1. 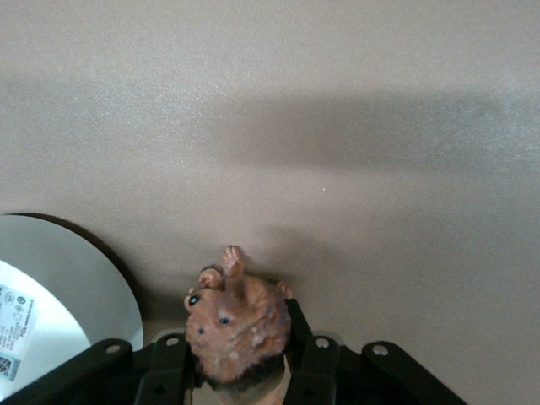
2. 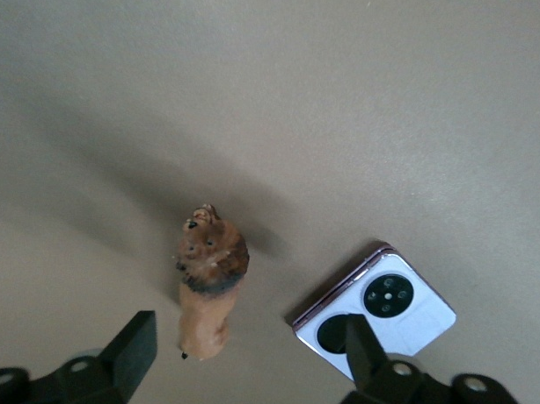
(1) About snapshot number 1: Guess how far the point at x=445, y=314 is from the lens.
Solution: 0.163 m.
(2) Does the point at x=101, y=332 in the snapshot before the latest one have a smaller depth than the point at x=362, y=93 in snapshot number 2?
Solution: Yes.
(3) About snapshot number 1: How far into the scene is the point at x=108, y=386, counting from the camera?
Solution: 0.102 m.
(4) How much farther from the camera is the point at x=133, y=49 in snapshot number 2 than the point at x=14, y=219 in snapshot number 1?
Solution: 0.027 m.
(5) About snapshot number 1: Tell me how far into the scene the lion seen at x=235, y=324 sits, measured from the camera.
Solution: 0.099 m.
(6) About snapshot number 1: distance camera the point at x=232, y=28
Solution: 0.135 m.
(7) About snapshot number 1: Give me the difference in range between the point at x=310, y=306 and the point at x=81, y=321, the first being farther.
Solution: 0.032 m.
